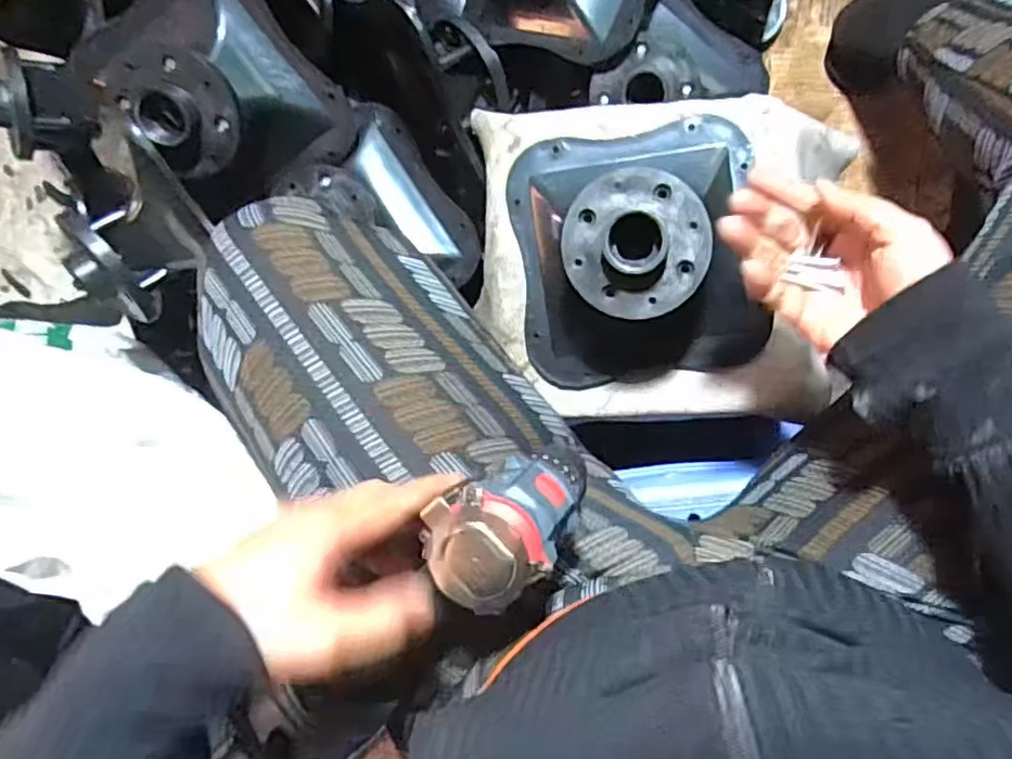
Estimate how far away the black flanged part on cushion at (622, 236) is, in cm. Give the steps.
Edges: (619, 138), (653, 379)
True size ≈ 17.3 cm
Size in the image = √((653 - 619)² + (379 - 138)²) = 243 px
Focal length ≈ 680 px
Distance = focal length · true size / size in the image = 680 · 17.3 / 243 = 48.4 cm
